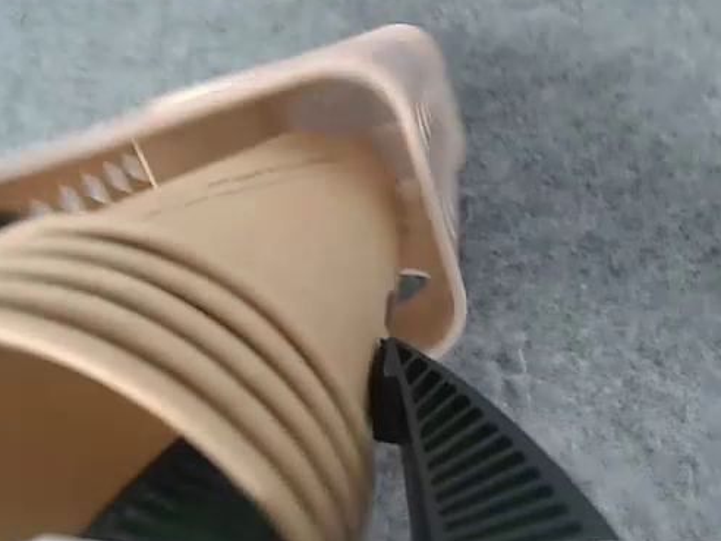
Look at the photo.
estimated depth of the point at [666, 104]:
27.3 centimetres.
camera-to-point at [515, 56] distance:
30.4 centimetres.
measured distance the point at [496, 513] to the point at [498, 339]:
19.9 centimetres.
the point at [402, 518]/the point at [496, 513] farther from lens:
The point at [402, 518].
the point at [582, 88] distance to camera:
28.8 centimetres.
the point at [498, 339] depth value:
28.3 centimetres.
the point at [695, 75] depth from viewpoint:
27.0 centimetres.
